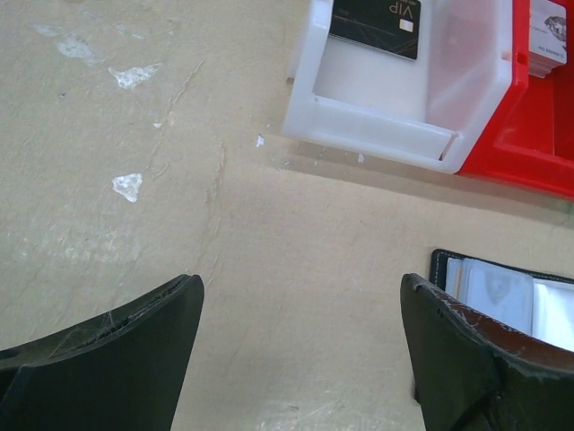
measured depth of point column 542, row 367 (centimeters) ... 6.0
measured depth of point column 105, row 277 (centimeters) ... 22.4
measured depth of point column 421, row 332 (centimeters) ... 11.7
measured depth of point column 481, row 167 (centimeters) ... 24.6
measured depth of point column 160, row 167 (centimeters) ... 24.1
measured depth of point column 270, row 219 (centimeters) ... 24.8
